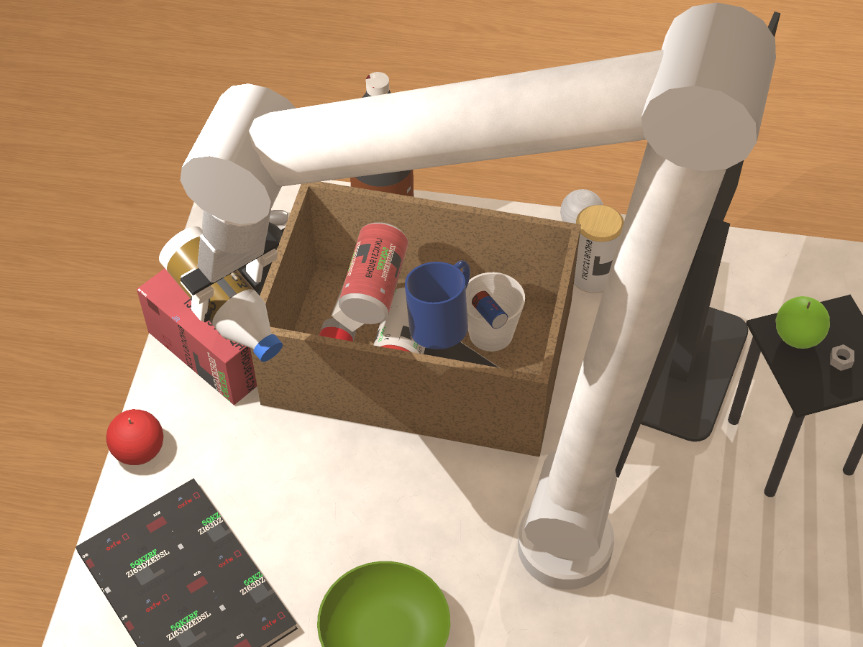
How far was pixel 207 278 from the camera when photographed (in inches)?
59.04

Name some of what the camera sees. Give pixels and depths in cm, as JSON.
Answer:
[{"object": "bottle", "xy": [227, 300], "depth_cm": 154.8}, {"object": "can", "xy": [596, 246], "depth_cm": 195.3}]

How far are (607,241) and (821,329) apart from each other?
0.36 meters

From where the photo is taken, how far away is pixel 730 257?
6.820 feet

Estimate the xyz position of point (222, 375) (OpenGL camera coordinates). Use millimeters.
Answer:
(-274, -68, -1883)

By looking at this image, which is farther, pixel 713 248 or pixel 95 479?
pixel 95 479

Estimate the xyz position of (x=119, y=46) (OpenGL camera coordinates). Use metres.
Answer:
(-0.745, 0.661, -3.422)

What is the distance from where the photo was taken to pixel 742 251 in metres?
2.08

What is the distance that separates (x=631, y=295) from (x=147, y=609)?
767mm

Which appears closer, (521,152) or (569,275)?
(521,152)

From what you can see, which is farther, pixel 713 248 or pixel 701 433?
pixel 701 433

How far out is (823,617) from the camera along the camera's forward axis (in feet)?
5.72

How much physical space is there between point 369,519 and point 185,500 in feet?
0.77

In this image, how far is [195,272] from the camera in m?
1.50

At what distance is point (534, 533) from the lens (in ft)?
5.55

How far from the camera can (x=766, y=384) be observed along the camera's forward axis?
6.385 feet

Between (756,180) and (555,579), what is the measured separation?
1.65m

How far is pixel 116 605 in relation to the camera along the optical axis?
1.74 metres
